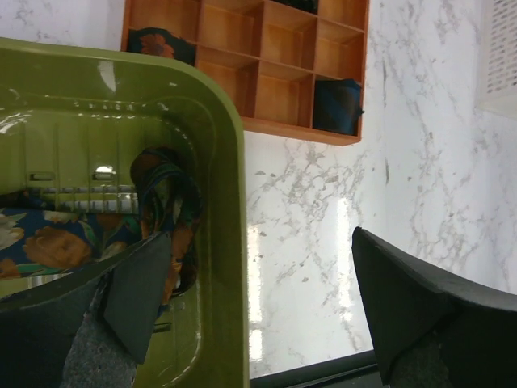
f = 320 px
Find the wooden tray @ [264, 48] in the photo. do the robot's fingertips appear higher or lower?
lower

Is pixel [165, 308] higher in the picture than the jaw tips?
no

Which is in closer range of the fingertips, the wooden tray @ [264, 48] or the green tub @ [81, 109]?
the green tub

